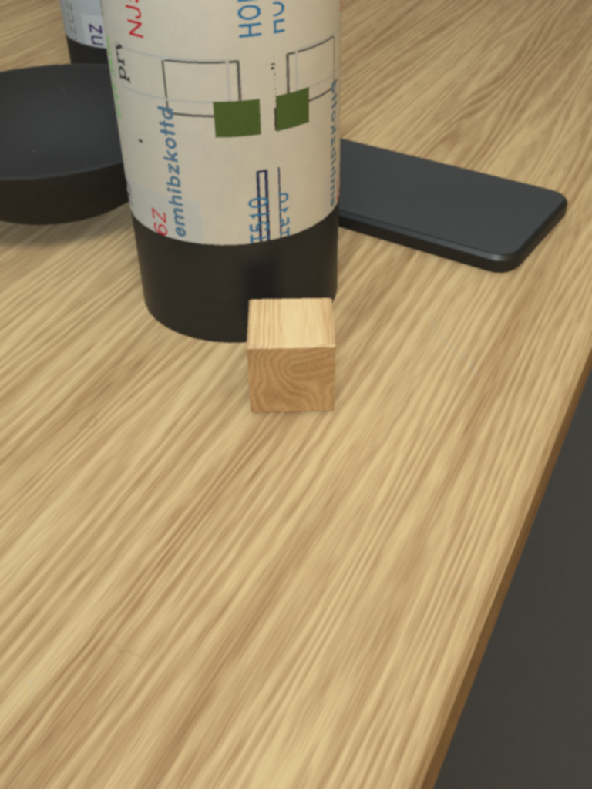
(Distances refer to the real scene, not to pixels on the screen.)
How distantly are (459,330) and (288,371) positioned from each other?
3.10 inches

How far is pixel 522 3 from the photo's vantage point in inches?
25.32

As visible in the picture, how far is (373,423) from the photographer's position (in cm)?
27.9

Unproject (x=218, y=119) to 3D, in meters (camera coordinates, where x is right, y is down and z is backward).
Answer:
(-0.023, -0.083, -0.263)

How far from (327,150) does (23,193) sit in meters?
0.127

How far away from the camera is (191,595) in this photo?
0.746ft

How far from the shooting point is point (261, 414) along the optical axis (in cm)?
28.3

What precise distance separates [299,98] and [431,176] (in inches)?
5.74

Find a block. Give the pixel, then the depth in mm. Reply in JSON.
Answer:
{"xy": [291, 355], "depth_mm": 269}

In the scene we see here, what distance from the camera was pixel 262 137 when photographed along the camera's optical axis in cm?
26.9

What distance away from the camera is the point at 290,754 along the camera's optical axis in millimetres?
193

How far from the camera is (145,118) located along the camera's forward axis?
0.271m

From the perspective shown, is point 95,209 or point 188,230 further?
point 95,209

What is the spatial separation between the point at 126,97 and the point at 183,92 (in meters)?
0.025

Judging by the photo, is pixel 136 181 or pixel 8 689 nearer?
pixel 8 689

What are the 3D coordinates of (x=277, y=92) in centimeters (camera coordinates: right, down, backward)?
(-0.6, -9.1, -26.2)

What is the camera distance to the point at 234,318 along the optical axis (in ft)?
1.011

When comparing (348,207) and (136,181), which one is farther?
(348,207)
